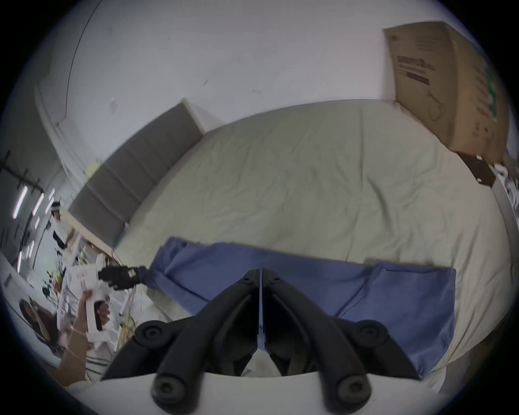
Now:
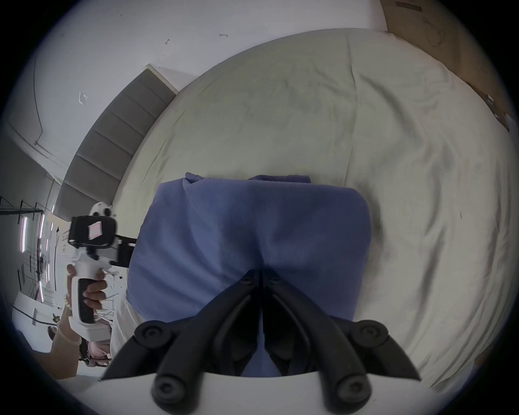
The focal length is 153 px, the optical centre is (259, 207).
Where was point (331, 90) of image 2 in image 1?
[345, 191]
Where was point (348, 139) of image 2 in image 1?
[351, 232]
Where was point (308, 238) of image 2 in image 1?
[328, 283]
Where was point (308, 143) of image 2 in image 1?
[329, 231]
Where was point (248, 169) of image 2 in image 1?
[293, 242]
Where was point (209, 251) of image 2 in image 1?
hidden
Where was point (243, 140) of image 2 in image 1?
[288, 219]
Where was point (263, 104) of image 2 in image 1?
[300, 192]
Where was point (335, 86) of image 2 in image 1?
[349, 186]
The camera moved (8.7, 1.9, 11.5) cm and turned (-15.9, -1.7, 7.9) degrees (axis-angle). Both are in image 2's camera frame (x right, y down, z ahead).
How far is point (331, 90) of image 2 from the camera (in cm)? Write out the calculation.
In image 1: (345, 191)
Lens distortion: too large to triangulate
Depth by eye ~ 15.8 cm
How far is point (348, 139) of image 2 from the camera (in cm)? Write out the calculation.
In image 1: (351, 232)
Lens distortion: too large to triangulate
Depth by eye ~ 12.4 cm
